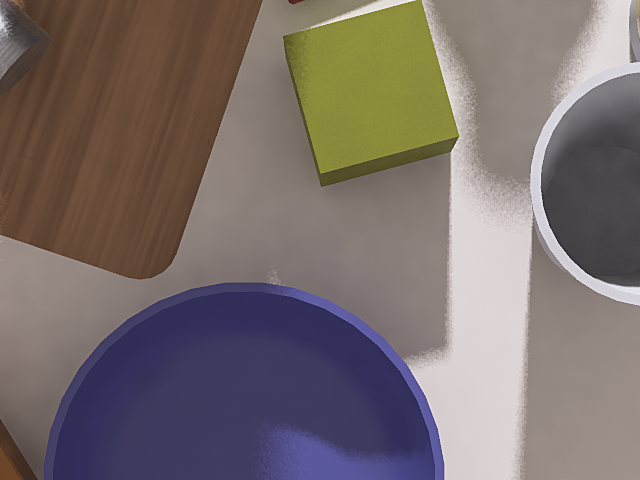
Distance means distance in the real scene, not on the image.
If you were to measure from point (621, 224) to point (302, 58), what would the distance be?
123 mm

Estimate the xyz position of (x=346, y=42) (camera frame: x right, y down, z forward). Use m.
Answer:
(0.008, -0.062, 0.661)

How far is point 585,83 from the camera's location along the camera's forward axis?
604mm

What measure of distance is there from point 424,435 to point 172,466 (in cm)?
8.6

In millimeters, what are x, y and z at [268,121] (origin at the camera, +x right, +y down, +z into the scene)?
(-17, -40, 705)

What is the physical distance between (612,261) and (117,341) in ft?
0.543

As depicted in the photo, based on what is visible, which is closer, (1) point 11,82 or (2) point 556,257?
(2) point 556,257

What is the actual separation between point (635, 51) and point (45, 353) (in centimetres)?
22.1

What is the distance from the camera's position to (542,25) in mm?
707

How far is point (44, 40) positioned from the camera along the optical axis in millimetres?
691

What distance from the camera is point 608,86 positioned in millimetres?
613

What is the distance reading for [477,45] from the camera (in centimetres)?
70.7

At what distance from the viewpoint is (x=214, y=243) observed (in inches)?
27.65

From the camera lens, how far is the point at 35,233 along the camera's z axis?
0.703m

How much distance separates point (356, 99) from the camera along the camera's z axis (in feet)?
2.165

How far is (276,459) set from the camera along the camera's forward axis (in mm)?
693

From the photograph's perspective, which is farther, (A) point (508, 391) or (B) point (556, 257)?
(A) point (508, 391)

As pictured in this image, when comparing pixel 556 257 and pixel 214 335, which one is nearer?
pixel 556 257

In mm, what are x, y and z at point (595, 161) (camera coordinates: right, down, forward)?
(92, -26, 700)

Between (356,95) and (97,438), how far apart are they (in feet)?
0.459

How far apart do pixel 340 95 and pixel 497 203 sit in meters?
0.076
